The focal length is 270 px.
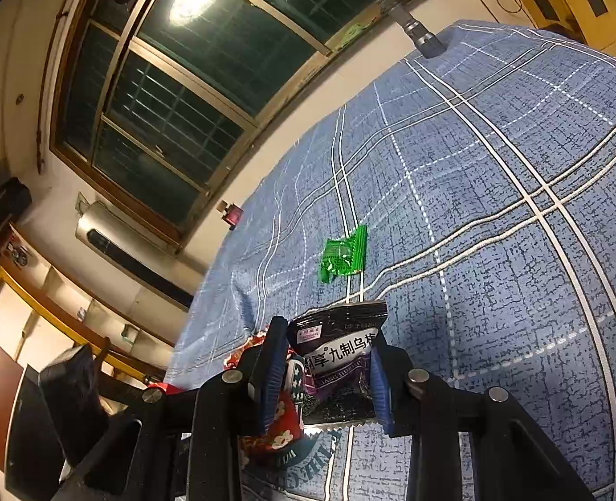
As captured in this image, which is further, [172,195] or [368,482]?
[172,195]

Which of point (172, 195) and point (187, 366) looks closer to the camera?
point (187, 366)

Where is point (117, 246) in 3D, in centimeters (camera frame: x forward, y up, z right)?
(176.1, 3.2, -148.4)

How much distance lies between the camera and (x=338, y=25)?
1.03 meters

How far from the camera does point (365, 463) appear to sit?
11.5cm

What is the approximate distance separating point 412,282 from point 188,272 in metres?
2.27

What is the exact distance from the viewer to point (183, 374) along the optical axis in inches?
18.51

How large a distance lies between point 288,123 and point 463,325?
4.644 feet

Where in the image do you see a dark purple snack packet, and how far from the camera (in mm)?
[340, 374], 99 mm

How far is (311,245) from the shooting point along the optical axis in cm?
31.1

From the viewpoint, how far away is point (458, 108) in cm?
20.4

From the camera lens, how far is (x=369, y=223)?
237 mm

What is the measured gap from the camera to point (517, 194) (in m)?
0.13

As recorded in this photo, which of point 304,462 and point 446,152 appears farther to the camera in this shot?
point 446,152

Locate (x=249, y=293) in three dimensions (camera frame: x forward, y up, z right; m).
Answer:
(0.373, -0.060, -0.082)

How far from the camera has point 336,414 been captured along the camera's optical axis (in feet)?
0.31

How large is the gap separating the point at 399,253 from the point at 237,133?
1.74 meters

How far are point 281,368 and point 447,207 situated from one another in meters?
0.15
